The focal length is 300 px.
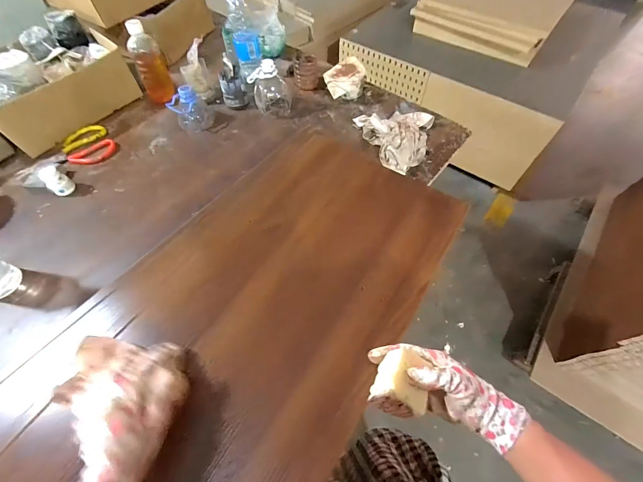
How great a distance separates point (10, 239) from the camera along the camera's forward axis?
0.588 meters

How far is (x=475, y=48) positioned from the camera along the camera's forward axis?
1.340 meters

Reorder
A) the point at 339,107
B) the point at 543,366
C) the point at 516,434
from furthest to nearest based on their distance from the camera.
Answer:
the point at 543,366 → the point at 339,107 → the point at 516,434

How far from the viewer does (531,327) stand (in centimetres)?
134.9

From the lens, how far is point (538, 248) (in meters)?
1.371

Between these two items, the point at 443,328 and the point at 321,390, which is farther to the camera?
the point at 443,328

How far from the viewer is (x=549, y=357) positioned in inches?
43.17

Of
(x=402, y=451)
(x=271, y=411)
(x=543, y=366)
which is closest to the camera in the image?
(x=271, y=411)

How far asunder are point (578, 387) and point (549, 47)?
1415 mm

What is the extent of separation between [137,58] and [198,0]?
1.102 feet

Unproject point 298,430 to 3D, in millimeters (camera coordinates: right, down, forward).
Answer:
(-28, 232, 368)

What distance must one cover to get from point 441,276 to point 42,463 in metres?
1.365

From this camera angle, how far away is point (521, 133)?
118.4 cm

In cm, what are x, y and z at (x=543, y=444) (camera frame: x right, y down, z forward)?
(23.1, 21.2, 31.4)

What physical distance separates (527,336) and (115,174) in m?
1.650

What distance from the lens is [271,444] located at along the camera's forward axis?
362 mm

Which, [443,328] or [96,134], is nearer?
[96,134]

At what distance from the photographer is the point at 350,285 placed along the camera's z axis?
46.4 cm

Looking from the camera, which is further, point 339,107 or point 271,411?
point 339,107

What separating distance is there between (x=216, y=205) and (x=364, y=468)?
21.23 inches

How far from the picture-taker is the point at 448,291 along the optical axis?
137.0cm

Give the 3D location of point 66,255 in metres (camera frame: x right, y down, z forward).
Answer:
(-0.493, 0.029, 0.582)

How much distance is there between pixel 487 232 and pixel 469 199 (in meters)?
0.191
